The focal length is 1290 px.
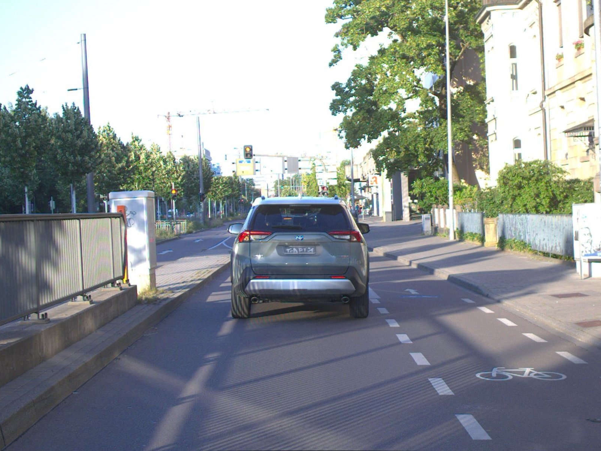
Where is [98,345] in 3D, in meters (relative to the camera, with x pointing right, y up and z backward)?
(-2.08, -1.24, -13.30)

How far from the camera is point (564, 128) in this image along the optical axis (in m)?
48.4

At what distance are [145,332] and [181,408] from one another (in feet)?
16.0

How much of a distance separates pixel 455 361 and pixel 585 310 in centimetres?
554

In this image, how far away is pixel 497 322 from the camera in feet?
57.6

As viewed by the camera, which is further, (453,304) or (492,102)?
(492,102)

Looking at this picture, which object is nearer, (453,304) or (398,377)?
(398,377)

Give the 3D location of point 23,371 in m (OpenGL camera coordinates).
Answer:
(-2.19, -1.14, -10.15)

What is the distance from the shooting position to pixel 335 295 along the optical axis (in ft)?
52.9

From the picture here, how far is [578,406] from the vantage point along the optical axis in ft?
33.2

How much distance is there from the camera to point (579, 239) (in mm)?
28053

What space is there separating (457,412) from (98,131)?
154 feet

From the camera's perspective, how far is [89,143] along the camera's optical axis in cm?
5506

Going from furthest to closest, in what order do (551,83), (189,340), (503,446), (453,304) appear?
(551,83) > (453,304) > (189,340) > (503,446)

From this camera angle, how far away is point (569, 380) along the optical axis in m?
11.6

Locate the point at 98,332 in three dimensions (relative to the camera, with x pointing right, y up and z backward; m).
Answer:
(-2.15, -1.14, -13.76)

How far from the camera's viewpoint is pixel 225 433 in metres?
8.96

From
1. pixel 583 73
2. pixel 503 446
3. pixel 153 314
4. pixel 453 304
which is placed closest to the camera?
pixel 503 446

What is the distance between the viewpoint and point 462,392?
429 inches

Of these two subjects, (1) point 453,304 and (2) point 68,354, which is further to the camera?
(1) point 453,304

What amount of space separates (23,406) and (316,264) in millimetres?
7386

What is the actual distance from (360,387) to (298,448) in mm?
2852

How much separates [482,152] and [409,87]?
10738mm
